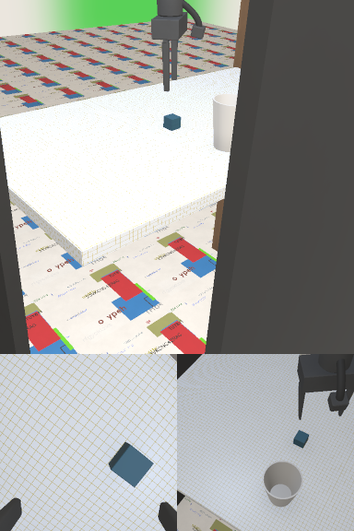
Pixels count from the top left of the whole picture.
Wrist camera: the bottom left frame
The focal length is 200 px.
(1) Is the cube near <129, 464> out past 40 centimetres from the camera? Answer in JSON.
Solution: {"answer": false}
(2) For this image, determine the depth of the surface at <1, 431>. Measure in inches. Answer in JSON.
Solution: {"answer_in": 8.0}
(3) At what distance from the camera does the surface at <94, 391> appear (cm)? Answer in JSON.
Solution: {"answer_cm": 19.8}
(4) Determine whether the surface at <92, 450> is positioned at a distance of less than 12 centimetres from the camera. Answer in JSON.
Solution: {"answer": false}
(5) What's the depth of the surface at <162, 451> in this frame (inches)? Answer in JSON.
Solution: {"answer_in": 8.0}
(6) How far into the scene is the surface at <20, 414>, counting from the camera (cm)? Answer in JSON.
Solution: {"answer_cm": 20.1}
